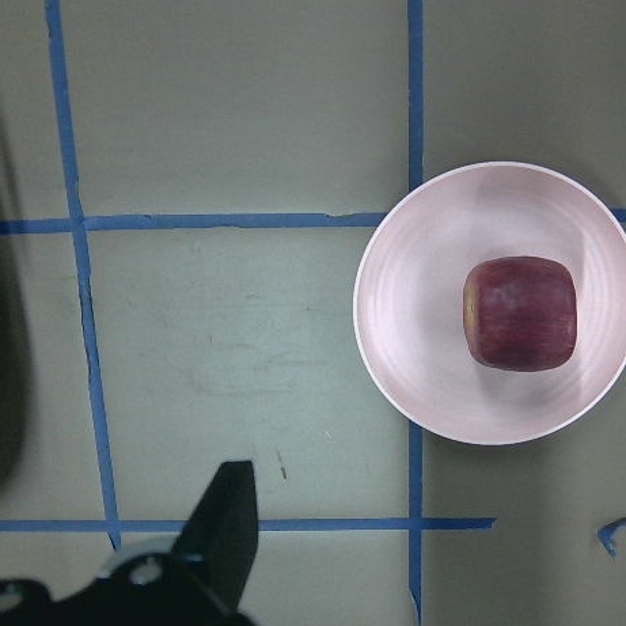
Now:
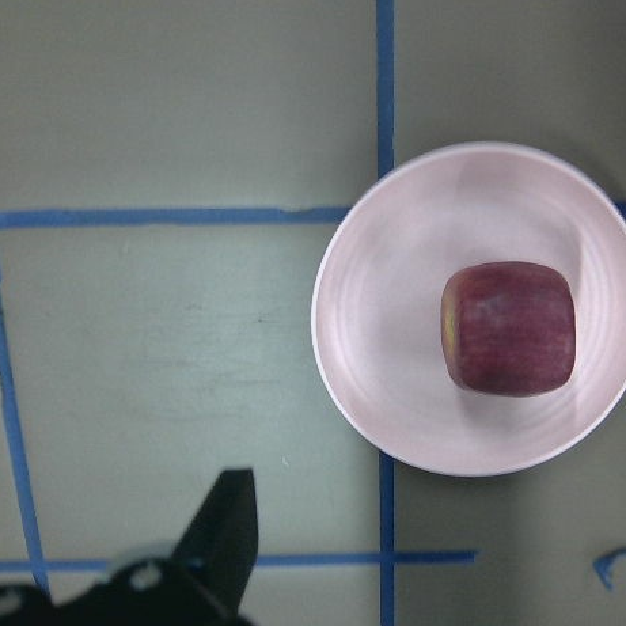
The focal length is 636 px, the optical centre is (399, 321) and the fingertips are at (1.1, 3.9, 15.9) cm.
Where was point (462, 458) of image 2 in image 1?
[482, 429]
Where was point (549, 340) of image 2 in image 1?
[554, 320]
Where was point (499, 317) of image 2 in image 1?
[512, 300]
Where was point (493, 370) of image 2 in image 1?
[507, 344]
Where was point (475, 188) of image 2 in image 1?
[492, 197]
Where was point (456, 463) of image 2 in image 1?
[477, 434]
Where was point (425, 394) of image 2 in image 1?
[450, 372]
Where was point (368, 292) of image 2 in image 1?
[401, 285]
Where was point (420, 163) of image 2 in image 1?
[445, 177]
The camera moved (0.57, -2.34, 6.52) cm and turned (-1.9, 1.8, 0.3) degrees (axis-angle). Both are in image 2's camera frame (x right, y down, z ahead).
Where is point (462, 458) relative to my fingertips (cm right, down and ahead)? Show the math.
Match in image 1: (482, 429)
Lens distortion: small
Without the rotation = (482, 429) rotated by (1.9, -1.8, -0.3) degrees = (462, 407)
Shift in y = 407 − 458 = -51 px
Pixels from centre = 407 − 321 = 86 px
Depth = (focal length × move down − pixels from centre × move ahead) ÷ shift = (636 × (-2.34) − 86 × 6.52) ÷ (-51) = (-1488.24 − 560.72) ÷ (-51) = -2048.96 ÷ (-51) = 40.2 cm
Right of the camera = (x − centre x) × depth ÷ focal length = (462 − 399) × 40.2 ÷ 636 = 4.0 cm
Down from the camera = (y − centre y) × depth ÷ focal length = (458 − 321) × 40.2 ÷ 636 = 8.7 cm
From the fingertips = (right, down, depth) − fingertips = (4.0, 8.7, 40.2) − (1.1, 3.9, 15.9) = (2.9, 4.8, 24.3) cm
Would the fingertips close on that exact spot? no
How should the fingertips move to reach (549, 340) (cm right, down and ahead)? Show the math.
Match in image 1: (554, 320)
Lens distortion: small
Without the rotation = (554, 320) rotated by (1.9, -1.8, -0.3) degrees = (533, 298)
Shift in y = 298 − 340 = -42 px
Pixels from centre = 298 − 321 = -23 px
Depth = (focal length × move down − pixels from centre × move ahead) ÷ shift = (636 × (-2.34) − (-23) × 6.52) ÷ (-42) = (-1488.24 − (-149.96)) ÷ (-42) = -1338.28 ÷ (-42) = 31.9 cm
Right of the camera = (x − centre x) × depth ÷ focal length = (549 − 399) × 31.9 ÷ 636 = 7.5 cm
Down from the camera = (y − centre y) × depth ÷ focal length = (340 − 321) × 31.9 ÷ 636 = 1.0 cm
From the fingertips = (right, down, depth) − fingertips = (7.5, 1.0, 31.9) − (1.1, 3.9, 15.9) = (6.4, -2.9, 16.0) cm
Would the fingertips close on that exact spot? no
